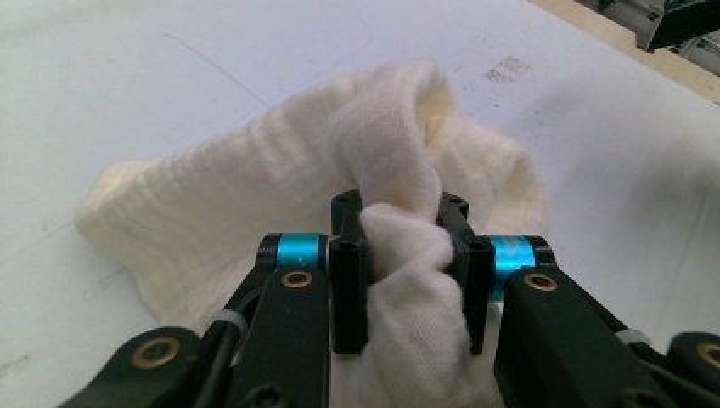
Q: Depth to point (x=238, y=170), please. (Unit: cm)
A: 11.4 centimetres.
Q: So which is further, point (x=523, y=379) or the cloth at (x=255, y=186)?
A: The cloth at (x=255, y=186).
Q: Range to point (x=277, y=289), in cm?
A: 6.8 centimetres.
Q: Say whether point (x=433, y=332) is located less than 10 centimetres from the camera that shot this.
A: Yes.
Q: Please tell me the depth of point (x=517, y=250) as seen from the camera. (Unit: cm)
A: 8.3 centimetres.
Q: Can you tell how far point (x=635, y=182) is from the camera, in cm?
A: 25.5 centimetres.
